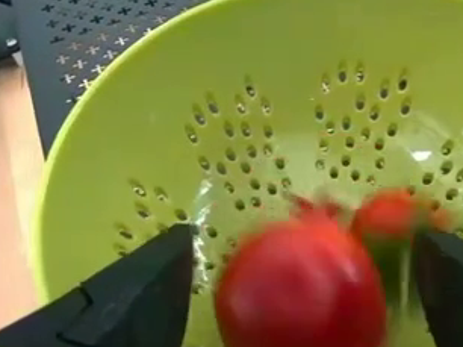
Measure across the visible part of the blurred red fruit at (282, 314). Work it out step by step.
True size ≈ 4.1 cm
Edges: (223, 337), (378, 279)
Apparent size = sqrt((378 - 223)^2 + (337 - 279)^2) = 165 px
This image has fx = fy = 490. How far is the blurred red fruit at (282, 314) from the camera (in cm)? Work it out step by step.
Depth = focal length * true size / apparent size = 490 * 4.1 / 165 = 12.2 cm
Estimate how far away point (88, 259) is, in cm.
12.9
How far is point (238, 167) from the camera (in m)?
0.179
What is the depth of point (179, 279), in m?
0.092
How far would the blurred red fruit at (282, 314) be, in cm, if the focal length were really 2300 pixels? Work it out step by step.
Depth = focal length * true size / apparent size = 2300 * 4.1 / 165 = 57.2 cm
